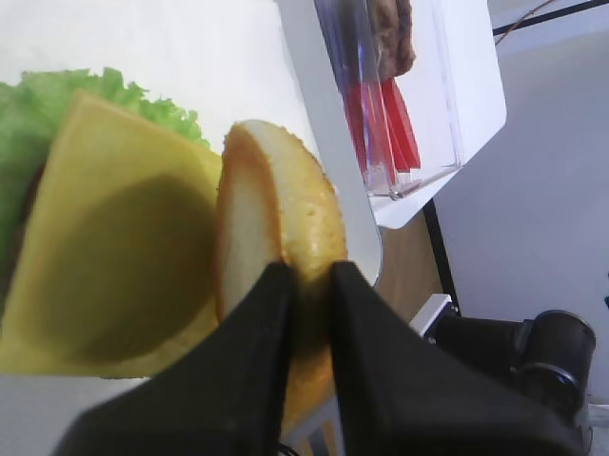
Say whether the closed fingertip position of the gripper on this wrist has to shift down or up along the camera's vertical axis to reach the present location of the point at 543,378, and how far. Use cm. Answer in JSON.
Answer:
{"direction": "down", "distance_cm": 13.8}

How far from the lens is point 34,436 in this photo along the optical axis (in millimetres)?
180

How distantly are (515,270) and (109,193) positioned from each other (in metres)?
1.973

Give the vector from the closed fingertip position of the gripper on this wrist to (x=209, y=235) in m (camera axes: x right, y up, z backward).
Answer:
(-0.038, 0.017, -0.061)

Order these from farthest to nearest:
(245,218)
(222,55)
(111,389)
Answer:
(222,55) > (111,389) > (245,218)

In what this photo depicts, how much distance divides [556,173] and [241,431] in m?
1.805

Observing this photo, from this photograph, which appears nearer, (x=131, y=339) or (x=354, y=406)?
(x=354, y=406)

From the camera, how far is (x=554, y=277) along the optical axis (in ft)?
5.887

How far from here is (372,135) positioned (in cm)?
33.0

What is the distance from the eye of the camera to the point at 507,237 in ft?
6.049

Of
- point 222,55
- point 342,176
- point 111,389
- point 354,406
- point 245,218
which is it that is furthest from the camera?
point 342,176

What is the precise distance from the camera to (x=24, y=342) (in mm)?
133

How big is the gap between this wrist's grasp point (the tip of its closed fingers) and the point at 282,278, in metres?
0.020

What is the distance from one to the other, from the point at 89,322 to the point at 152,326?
0.85 inches

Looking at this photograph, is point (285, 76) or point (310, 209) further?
point (285, 76)

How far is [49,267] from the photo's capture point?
13.6cm

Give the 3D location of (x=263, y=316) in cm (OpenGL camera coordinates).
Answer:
(-0.8, -2.1, -8.9)

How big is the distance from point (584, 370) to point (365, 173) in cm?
31.8

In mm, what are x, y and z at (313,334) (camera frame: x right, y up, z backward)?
(2, -31, -113)

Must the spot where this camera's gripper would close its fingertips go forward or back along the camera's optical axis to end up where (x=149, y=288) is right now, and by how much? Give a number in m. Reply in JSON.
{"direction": "forward", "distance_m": 0.038}

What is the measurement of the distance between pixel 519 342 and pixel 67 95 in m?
0.484

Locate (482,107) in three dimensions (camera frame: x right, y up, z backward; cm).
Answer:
(23.3, 13.2, -61.8)

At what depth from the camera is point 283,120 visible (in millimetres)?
305

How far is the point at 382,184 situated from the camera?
33.3cm

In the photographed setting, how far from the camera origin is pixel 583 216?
5.339 ft

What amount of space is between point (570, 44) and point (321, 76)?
142.5cm

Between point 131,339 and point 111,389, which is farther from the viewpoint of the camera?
point 111,389
